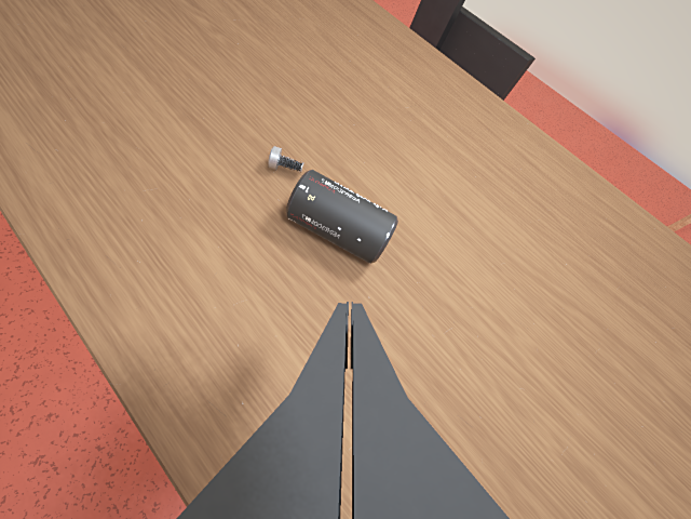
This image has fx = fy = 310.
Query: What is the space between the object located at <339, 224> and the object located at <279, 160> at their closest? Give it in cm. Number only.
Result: 3.6
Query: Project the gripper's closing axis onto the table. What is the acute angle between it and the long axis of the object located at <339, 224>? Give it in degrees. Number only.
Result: 21
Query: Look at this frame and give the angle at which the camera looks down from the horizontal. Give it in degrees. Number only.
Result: 52
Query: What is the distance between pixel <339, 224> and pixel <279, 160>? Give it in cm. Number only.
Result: 14.3
